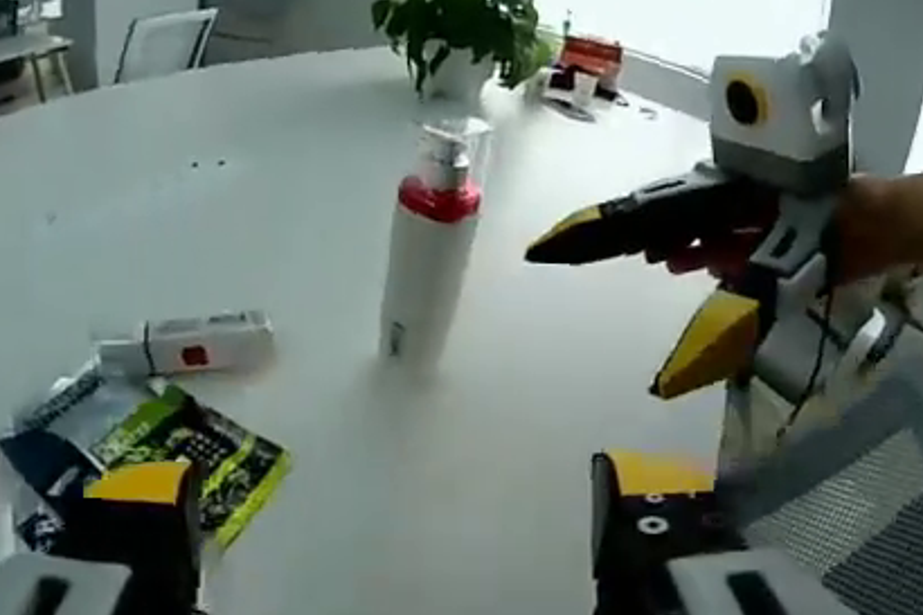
### I'd like to know the distance between the small white-red bottle at (437, 212) and the potted plant at (467, 25).
They're about 76.2 centimetres apart.

### What's the actual width across the small white-red bottle?
About 4.5 centimetres across.

### Where along the depth axis is the potted plant, counting from the camera?
About 87.2 centimetres.

### Please report the distance between the lens and the small white-red bottle.
About 24.5 centimetres from the camera.

